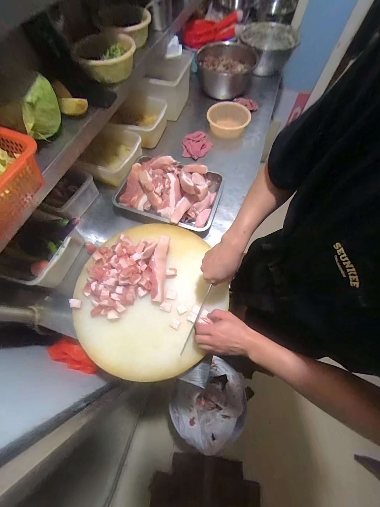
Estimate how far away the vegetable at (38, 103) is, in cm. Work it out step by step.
Edge pixels: (37, 76), (52, 137)
Real span ≈ 13.9 cm
Span in the image = √((52 - 37)² + (137 - 76)²) = 63 px
Focal length ≈ 190 px
Distance from the camera = focal length · real span / span in the image = 190 · 13.9 / 63 = 41.9 cm
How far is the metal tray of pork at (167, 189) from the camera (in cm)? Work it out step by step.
Edge pixels: (126, 178), (217, 206)
Real span ≈ 33.1 cm
Span in the image = √((217 - 126)² + (206 - 178)²) = 95 px
Distance from the camera = focal length · real span / span in the image = 190 · 33.1 / 95 = 66.2 cm
